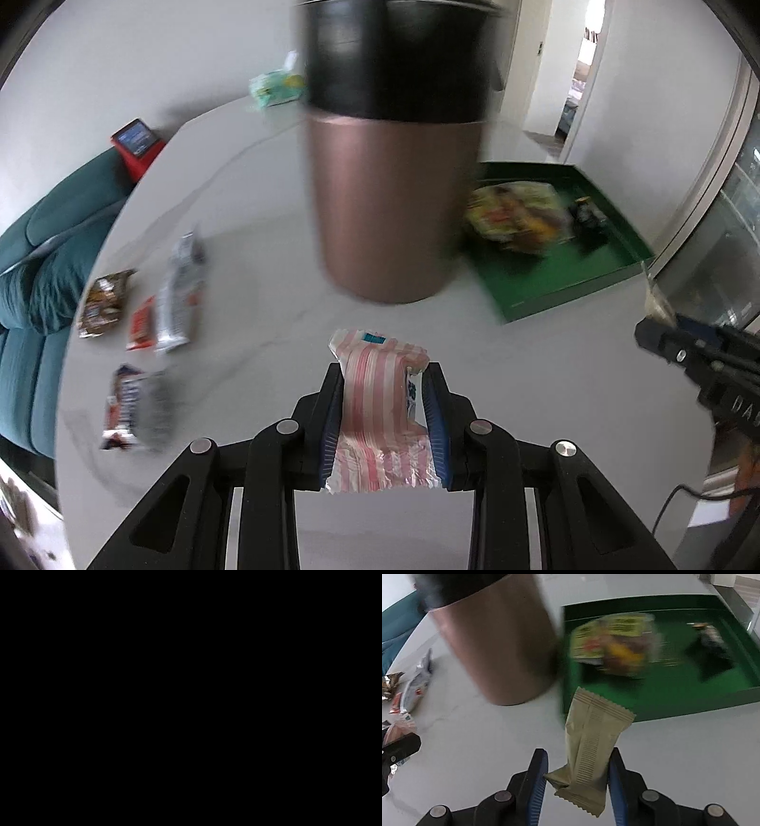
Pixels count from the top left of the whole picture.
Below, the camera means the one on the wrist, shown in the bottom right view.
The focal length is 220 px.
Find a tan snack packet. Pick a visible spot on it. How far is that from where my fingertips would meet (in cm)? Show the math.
Where the fingertips would meet: at (577, 758), depth: about 12.9 cm
Tan snack packet: at (593, 744), depth: about 10.7 cm
Forward = object depth - fingertip depth = 10.7 - 12.9 = -2.2 cm
Right of the fingertips: about 0.8 cm
Down from the fingertips: about -1.3 cm
Total distance = sqrt(forward^2 + right^2 + down^2) = sqrt((-2.2)^2 + 0.8^2 + (-1.3)^2) = 2.7 cm
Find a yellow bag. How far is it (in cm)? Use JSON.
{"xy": [615, 644], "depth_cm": 25.4}
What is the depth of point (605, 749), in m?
0.11
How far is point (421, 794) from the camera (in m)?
0.23
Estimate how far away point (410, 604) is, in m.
0.80
